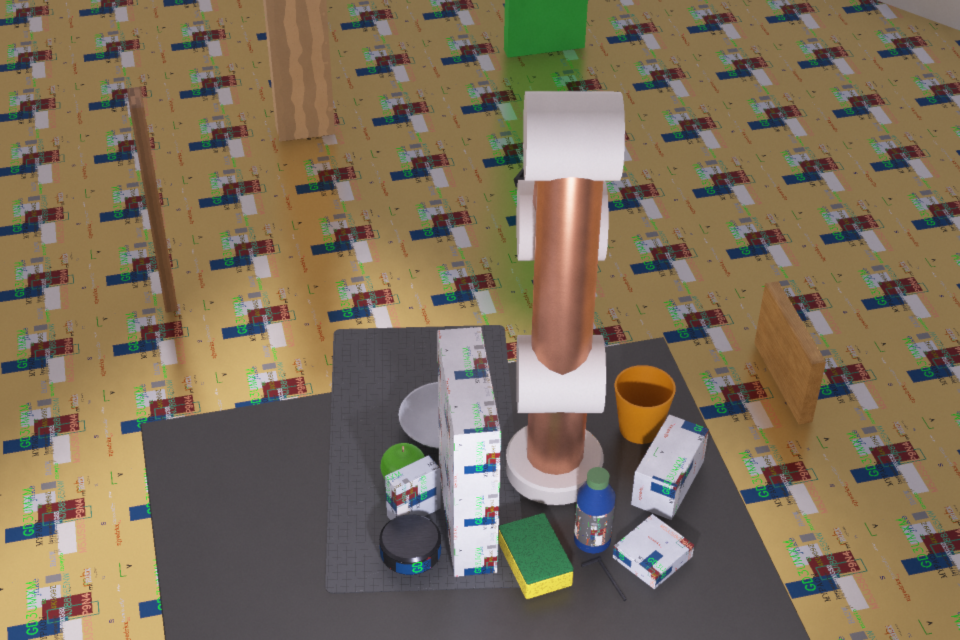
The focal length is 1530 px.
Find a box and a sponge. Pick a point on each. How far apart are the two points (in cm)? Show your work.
Box: pixel (669, 467), depth ≈ 215.3 cm
Sponge: pixel (535, 555), depth ≈ 207.7 cm
Difference in the image plane ≈ 22.2 cm
Depth difference = 215.3 - 207.7 = 7.6 cm
Total distance = √(difference in the image plane² + depth difference²) = √(22.2² + 7.6²) = 23.5 cm
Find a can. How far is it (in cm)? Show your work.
Position in the image: (410, 544)
Edge pixels: (380, 544), (440, 544)
Size in the image = 440 - 380 = 60 px
Physical size ≈ 8.2 cm
Distance from the camera = focal length · physical size / size in the image = 1530 · 8.2 / 60 = 209.1 cm
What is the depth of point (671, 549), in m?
2.10
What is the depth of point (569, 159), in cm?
183.1
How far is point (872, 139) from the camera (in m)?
4.47
